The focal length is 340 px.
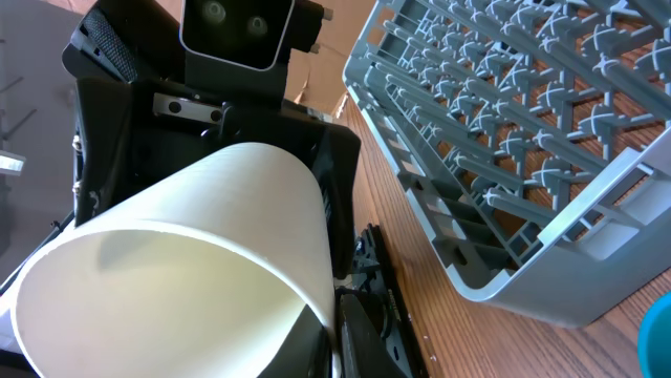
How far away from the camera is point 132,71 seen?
0.680 feet

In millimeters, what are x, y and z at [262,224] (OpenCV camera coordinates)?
(-16, 8, 76)

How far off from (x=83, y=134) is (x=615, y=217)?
266 mm

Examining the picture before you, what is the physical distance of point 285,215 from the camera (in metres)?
0.087

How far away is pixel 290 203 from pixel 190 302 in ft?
0.179

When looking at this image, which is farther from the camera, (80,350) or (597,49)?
(597,49)

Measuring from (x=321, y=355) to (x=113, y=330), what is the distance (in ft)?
0.226

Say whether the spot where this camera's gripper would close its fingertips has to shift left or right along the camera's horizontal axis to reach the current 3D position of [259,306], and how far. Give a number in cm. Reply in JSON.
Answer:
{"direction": "left", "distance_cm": 2.5}

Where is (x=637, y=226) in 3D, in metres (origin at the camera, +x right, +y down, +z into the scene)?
(0.178, 0.023, 0.197)

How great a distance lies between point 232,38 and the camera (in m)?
0.158

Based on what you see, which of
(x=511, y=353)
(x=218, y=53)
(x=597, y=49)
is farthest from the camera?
(x=511, y=353)

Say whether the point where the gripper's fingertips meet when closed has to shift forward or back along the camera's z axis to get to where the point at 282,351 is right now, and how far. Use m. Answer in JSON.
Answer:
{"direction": "back", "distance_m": 0.031}

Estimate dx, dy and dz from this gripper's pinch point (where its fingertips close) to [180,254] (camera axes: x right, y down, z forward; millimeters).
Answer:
(-52, -12, 22)

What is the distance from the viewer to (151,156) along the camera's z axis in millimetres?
173

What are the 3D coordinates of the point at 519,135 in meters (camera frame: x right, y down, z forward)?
(0.186, -0.051, 0.337)

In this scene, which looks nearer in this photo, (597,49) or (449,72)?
(597,49)

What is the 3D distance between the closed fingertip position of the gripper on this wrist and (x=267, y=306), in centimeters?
3.3

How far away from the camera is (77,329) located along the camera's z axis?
0.090 m

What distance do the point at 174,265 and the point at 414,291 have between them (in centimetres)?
37.1

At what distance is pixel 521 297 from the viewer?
22.3 cm

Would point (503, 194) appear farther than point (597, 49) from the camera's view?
No

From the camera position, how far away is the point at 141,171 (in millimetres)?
171

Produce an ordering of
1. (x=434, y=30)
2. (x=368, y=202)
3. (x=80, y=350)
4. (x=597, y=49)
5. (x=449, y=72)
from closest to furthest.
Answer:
(x=80, y=350) < (x=597, y=49) < (x=449, y=72) < (x=434, y=30) < (x=368, y=202)

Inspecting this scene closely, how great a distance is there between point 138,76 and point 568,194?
0.339 m

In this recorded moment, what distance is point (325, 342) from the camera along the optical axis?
0.073m

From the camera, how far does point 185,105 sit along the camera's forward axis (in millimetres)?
167

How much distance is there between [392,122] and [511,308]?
0.995ft
